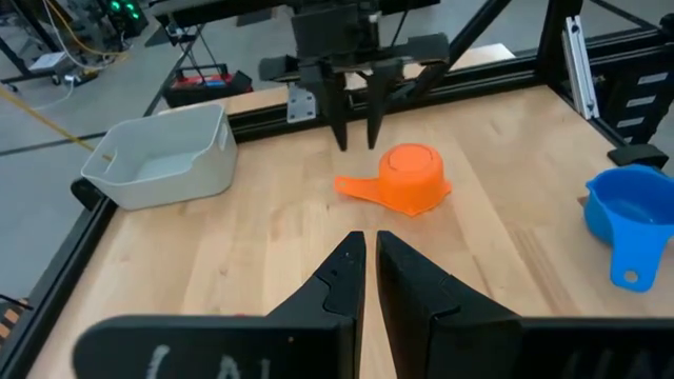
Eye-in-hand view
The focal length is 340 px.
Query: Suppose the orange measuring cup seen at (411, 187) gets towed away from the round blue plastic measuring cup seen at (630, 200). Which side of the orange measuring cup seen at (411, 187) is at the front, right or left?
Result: Left.
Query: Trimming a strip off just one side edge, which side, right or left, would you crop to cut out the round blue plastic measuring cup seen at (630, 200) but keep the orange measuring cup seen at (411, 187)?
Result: Right.
